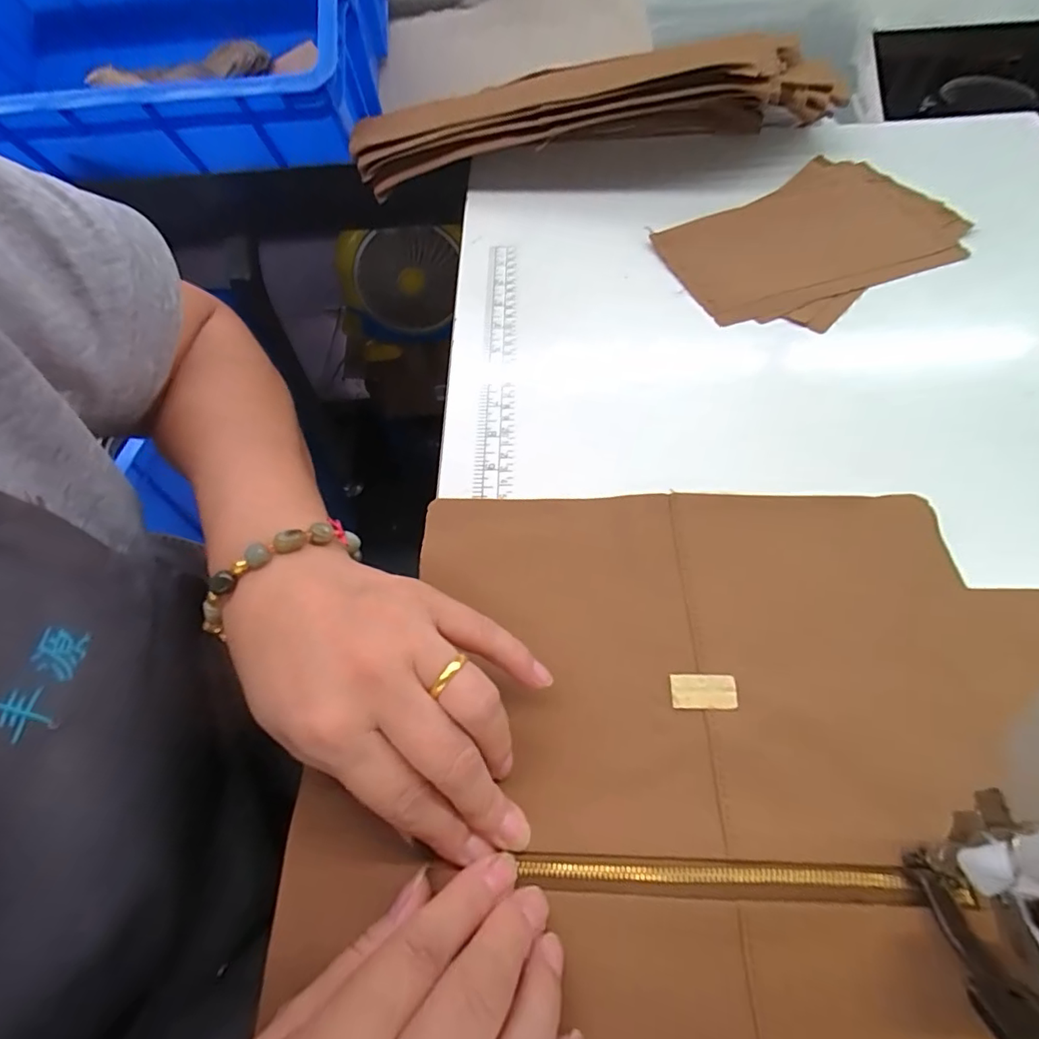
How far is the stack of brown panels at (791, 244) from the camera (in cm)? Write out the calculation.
Endpoints: (698, 304), (932, 198)
True size ~ 20.1 cm
Size in the image = sqrt((932 - 698)**2 + (304 - 198)**2) = 257 px
Focal length ~ 520 px
Depth = focal length * true size / size in the image = 520 * 20.1 / 257 = 40.7 cm
